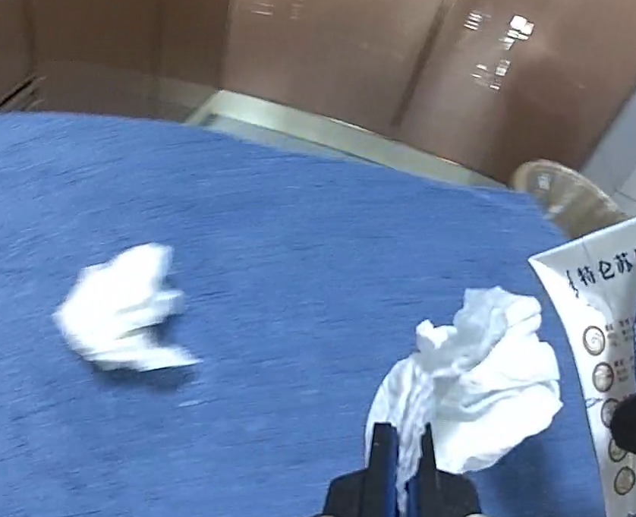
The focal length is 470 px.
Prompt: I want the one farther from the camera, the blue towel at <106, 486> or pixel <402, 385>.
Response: The blue towel at <106, 486>, I'd say.

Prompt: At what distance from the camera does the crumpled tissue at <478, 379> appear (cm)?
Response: Maybe 12.5 cm.

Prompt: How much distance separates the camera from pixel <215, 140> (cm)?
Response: Roughly 35.8 cm.

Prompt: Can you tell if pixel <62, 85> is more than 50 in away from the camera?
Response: nope

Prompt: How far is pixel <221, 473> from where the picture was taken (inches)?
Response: The camera is 8.1 in from pixel <221, 473>.

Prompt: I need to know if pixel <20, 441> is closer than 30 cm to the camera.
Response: yep

